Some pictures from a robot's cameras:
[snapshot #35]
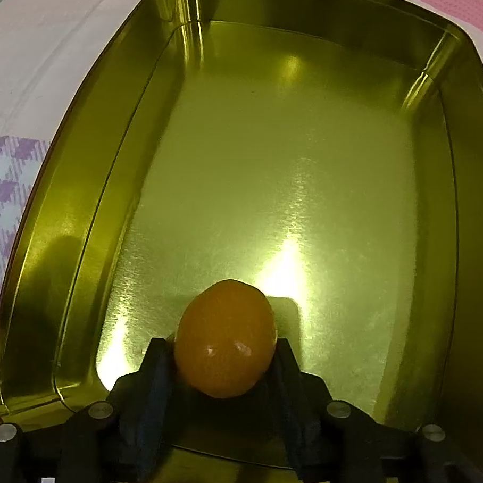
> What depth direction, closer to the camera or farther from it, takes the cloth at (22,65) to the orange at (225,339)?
closer
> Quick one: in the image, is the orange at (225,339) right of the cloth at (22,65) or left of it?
right
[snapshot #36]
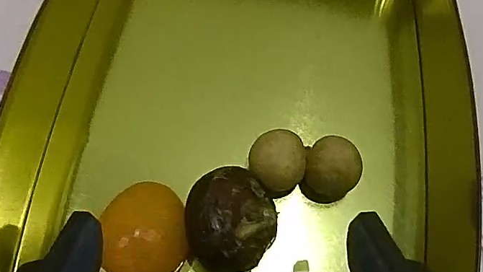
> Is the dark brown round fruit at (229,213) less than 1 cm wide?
no
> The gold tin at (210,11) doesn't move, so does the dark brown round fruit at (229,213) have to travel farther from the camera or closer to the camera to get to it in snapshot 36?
farther
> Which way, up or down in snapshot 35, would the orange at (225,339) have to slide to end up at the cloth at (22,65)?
up
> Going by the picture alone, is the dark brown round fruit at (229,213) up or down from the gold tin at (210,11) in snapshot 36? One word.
down
